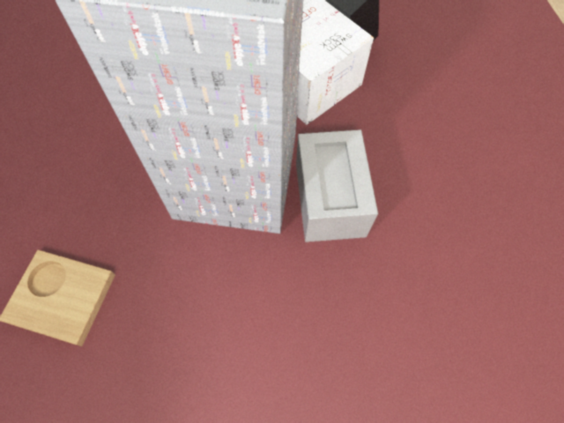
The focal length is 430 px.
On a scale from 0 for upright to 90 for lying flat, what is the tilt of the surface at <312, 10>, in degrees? 90
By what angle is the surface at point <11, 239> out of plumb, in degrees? 90
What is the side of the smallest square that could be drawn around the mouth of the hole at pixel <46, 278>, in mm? 34
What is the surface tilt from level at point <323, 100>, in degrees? 90
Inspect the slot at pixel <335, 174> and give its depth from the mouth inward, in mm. 6
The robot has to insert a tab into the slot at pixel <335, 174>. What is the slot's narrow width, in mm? 30
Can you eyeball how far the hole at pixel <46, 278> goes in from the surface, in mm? 9
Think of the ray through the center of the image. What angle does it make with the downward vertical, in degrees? 25
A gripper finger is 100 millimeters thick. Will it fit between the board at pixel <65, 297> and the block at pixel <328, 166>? Yes
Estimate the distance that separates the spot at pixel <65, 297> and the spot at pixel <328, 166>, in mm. 266
